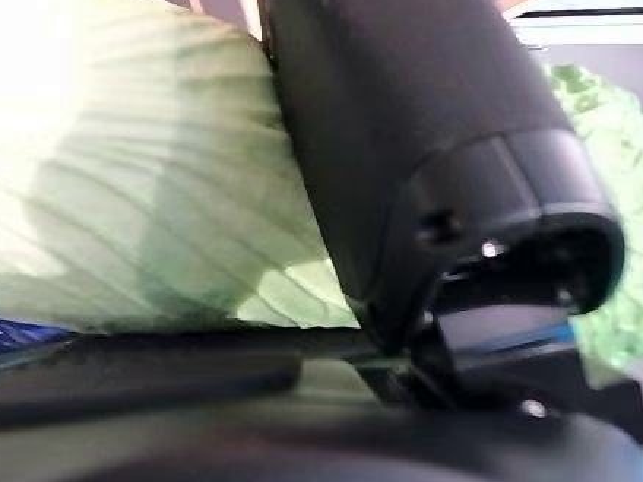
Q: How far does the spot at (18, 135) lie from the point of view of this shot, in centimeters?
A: Depth: 8.3 cm.
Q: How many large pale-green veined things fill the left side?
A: There is one large pale-green veined thing on the left.
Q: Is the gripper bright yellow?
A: No, it's black.
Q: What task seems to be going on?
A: A robot gripper seems to be reaching in to handle a cabbage.
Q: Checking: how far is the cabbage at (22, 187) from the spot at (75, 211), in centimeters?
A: Approximately 1.1 cm.
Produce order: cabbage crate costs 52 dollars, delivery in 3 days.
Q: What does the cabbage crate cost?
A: The cabbage crate costs 52 dollars.
